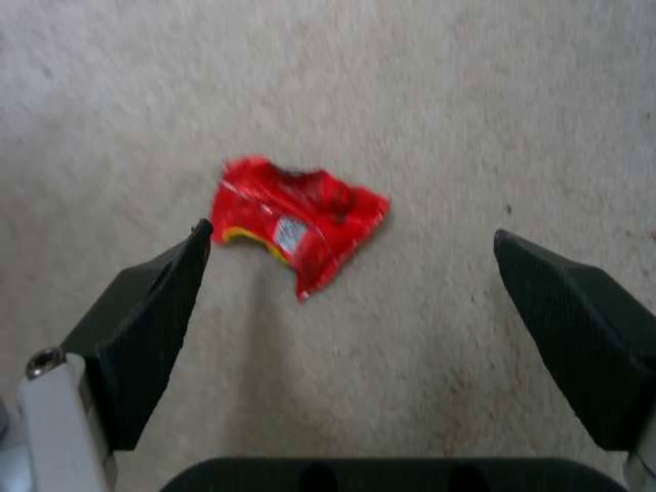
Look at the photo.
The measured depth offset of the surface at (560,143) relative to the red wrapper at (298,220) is 1.3 in.
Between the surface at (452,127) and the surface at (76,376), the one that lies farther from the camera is the surface at (452,127).
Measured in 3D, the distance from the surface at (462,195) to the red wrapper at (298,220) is 3.5 in.
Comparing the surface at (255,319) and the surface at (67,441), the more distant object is the surface at (255,319).
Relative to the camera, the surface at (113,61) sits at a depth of 7.9 in.
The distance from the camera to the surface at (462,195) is 7.0 in.
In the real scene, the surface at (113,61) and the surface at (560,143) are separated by 10.4 in, point to point.
